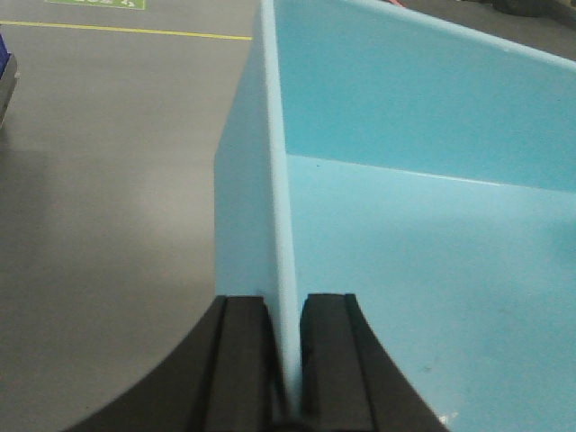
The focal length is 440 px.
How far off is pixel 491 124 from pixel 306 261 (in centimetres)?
13.1

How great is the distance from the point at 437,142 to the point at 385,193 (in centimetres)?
3.7

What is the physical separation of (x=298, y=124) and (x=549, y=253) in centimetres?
30.3

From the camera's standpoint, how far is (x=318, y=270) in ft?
0.631

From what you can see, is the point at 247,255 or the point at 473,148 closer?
the point at 247,255

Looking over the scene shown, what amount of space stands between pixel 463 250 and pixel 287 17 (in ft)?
0.538

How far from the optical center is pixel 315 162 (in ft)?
0.746

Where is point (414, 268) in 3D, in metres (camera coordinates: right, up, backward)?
(0.068, -0.036, -0.221)

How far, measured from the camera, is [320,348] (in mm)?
90

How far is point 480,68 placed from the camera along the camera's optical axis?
209 millimetres

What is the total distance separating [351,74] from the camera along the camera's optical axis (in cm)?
17.9

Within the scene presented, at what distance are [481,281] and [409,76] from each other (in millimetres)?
136

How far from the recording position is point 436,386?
0.191 meters

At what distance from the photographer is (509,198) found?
35.7 centimetres

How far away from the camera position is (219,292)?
0.197 m

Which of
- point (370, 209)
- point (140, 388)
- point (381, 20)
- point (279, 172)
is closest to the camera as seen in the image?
point (140, 388)

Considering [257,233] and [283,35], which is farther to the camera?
[283,35]

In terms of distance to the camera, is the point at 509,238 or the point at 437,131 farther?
the point at 509,238

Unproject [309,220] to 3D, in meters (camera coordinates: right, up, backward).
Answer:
(0.015, -0.011, -0.208)

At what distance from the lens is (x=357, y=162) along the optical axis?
23.7cm

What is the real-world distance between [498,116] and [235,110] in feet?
0.465

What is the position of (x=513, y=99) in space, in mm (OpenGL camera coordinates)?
(124, 51, -236)

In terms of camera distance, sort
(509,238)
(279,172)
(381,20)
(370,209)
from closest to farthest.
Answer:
(279,172), (381,20), (370,209), (509,238)
